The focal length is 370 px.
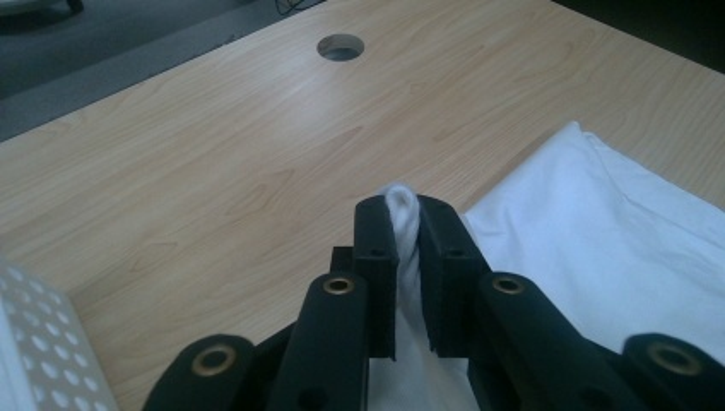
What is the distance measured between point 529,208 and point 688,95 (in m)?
0.228

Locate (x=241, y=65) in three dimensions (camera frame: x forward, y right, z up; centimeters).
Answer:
(36.8, -12.1, 13.9)

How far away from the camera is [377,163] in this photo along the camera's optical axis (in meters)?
0.297

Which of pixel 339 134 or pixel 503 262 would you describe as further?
pixel 339 134

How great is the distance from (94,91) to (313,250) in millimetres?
1386

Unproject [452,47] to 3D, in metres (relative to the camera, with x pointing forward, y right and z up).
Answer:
(0.387, 0.093, 0.166)

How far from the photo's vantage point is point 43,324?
0.176 metres

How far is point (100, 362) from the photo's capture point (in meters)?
0.211

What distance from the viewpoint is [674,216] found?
0.845 ft

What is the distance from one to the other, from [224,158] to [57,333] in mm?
159

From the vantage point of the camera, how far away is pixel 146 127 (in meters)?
0.319

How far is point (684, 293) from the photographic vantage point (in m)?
0.225

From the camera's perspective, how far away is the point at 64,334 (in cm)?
19.0

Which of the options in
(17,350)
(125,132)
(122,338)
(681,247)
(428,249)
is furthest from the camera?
(125,132)

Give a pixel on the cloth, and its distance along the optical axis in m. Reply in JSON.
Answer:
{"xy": [618, 240], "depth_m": 0.245}

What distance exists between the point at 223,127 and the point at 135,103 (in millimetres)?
92

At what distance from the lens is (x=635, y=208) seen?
26.2cm

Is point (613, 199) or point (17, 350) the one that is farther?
point (613, 199)
